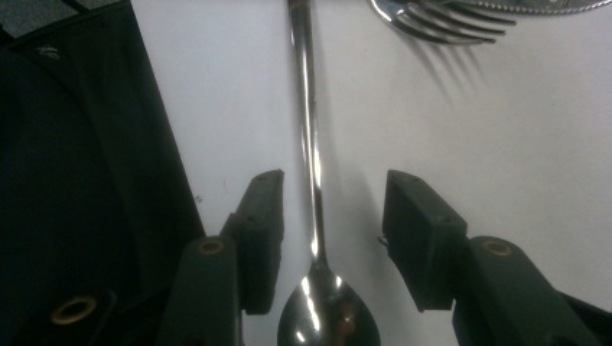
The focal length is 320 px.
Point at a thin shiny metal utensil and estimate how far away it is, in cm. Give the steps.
Pixel: (426, 18)
Endpoints: (378, 14), (504, 31)
Span in the image = √((504 - 378)² + (31 - 14)²) = 127 px
Actual span ≈ 5.3 cm
Distance from the camera = focal length · actual span / span in the image = 320 · 5.3 / 127 = 13.4 cm
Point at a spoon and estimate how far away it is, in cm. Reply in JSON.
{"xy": [325, 317], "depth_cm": 8.8}
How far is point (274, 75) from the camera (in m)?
0.137
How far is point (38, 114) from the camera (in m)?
0.193
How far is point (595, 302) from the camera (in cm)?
11.4
